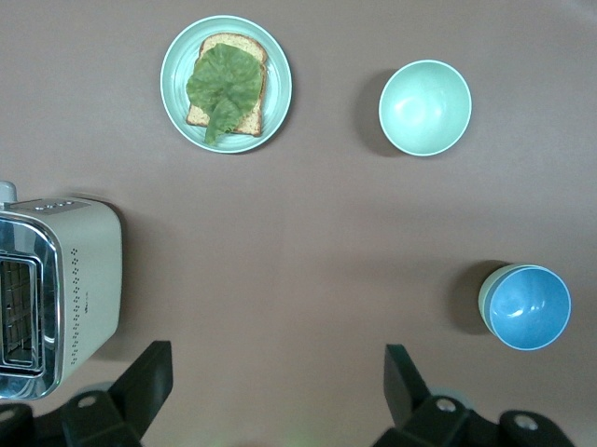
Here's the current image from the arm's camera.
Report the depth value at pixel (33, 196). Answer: 0.599 m
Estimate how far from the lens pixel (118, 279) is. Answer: 0.591 m
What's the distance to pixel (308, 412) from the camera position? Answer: 0.674 m
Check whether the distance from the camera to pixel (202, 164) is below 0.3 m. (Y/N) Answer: N
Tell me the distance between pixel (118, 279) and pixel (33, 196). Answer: 0.201 m
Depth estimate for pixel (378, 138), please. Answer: 0.582 m
